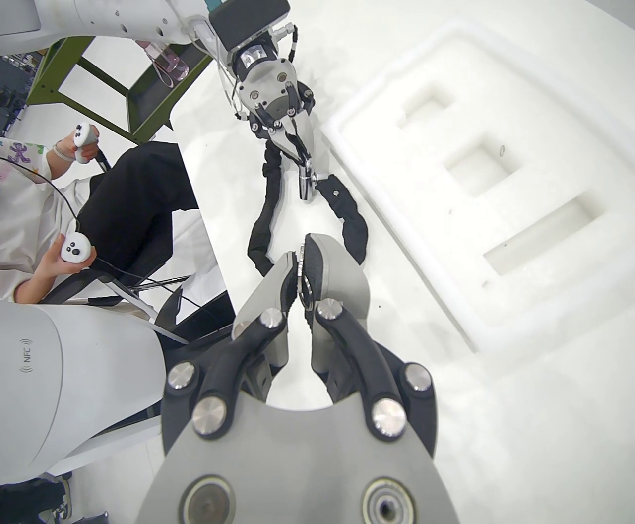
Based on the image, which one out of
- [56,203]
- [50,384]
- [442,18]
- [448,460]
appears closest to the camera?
[448,460]

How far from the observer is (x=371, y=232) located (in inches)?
11.47

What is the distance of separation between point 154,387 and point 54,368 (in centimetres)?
17.1

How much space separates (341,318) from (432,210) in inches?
7.78

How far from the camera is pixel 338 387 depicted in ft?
0.268

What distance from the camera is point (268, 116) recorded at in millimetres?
282

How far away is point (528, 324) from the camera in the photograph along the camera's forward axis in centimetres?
17.7

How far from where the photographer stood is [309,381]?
0.974ft

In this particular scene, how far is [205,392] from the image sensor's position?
0.062m

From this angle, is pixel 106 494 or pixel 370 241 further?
pixel 106 494

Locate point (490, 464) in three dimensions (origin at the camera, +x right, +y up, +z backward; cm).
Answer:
(17.3, -19.8, -20.0)

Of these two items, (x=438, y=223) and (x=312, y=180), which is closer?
(x=438, y=223)

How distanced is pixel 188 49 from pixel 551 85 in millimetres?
1305

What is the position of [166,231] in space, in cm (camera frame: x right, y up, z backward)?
(-43.5, 6.8, -72.7)

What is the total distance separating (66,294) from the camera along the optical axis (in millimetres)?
579

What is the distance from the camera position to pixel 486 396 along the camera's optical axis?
0.213m

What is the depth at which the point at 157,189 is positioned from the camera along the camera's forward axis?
24.23 inches

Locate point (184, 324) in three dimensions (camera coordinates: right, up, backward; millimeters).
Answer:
(-387, -222, -740)

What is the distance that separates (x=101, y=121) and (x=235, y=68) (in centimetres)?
87.4

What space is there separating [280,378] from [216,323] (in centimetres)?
54.3

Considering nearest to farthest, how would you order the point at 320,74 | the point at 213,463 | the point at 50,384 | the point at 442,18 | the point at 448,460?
the point at 213,463
the point at 448,460
the point at 50,384
the point at 442,18
the point at 320,74

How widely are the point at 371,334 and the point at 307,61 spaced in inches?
17.30

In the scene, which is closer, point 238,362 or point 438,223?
point 238,362
